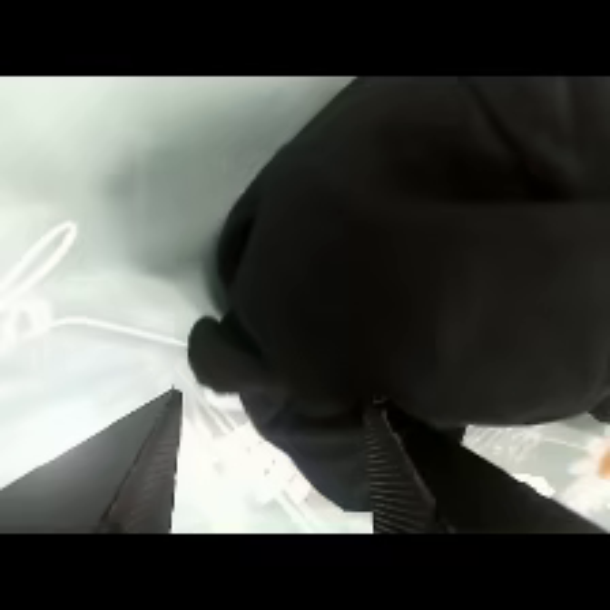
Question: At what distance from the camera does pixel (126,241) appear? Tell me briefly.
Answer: About 19.7 cm from the camera.

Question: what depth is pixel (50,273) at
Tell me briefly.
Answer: 18.9 cm, roughly.

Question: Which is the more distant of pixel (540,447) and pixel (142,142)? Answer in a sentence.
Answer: Pixel (540,447) is further.

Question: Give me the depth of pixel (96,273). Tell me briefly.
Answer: Somewhere near 19.7 cm.

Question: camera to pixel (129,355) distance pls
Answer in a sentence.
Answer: I'd estimate 21.5 cm.

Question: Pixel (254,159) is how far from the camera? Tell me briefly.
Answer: About 20.8 cm.

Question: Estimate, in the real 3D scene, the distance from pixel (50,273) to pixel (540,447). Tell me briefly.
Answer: Estimated: 32.4 cm.

